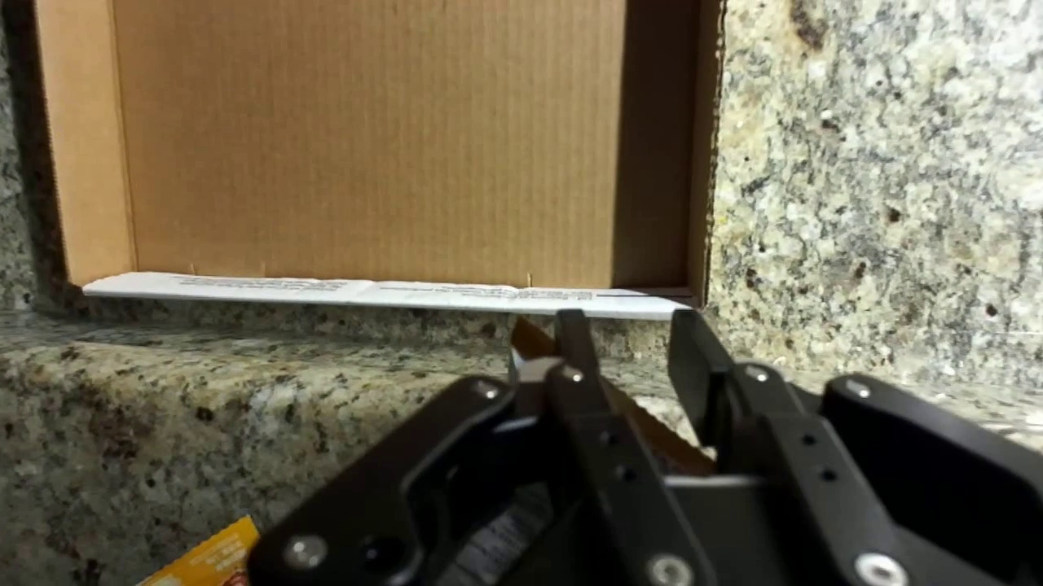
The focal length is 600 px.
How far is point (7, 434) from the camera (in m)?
0.24
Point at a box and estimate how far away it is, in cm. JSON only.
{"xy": [418, 153], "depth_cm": 31.4}
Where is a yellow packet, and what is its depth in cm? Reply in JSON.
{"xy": [215, 564], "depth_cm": 22.1}
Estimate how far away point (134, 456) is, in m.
0.23
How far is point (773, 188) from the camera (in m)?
0.29
